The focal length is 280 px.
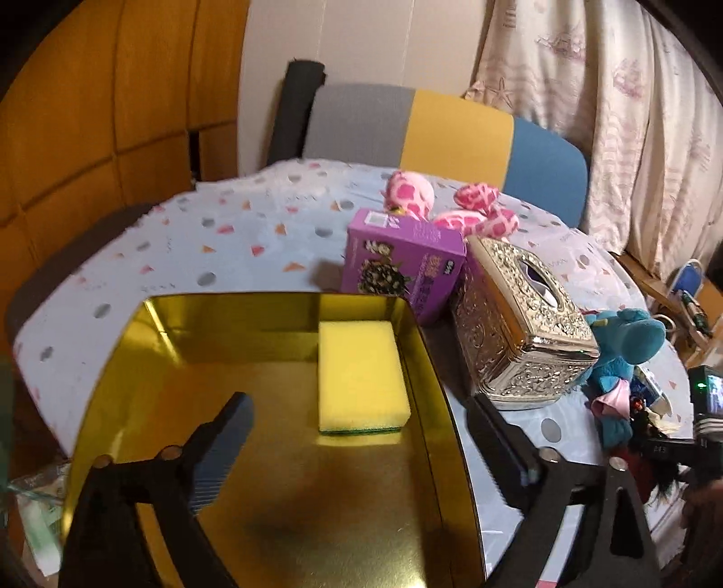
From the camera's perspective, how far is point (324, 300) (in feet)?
0.850

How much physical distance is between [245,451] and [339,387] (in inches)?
3.62

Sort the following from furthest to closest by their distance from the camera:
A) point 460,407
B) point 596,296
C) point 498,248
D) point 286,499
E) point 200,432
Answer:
point 596,296 → point 498,248 → point 460,407 → point 286,499 → point 200,432

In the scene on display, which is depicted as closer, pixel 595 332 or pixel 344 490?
pixel 344 490

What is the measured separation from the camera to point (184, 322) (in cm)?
25.3

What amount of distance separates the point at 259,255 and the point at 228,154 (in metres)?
1.136

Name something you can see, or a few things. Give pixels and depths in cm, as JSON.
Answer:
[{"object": "purple box", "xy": [402, 267], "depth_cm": 26.8}, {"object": "embossed silver tissue box", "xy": [520, 326], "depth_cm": 18.5}, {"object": "pink spotted plush", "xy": [409, 192], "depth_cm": 33.6}, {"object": "gold tin", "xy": [226, 299], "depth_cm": 24.5}, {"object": "yellow sponge", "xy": [359, 371], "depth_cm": 21.9}]

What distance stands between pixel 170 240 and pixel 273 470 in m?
0.439

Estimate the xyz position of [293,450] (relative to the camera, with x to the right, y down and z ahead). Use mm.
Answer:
(-51, 105, 194)

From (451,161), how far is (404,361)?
844mm

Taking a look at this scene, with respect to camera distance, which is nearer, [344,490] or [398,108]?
[344,490]

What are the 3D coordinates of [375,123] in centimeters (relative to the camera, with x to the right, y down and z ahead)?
(5.9, -67.7, 81.1)

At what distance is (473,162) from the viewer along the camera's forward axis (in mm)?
793

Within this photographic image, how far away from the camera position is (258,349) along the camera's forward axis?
261 mm

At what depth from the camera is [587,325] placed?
7.83 inches

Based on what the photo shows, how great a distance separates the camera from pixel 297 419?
0.700 ft

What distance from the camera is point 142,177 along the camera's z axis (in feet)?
2.195

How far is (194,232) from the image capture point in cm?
42.8
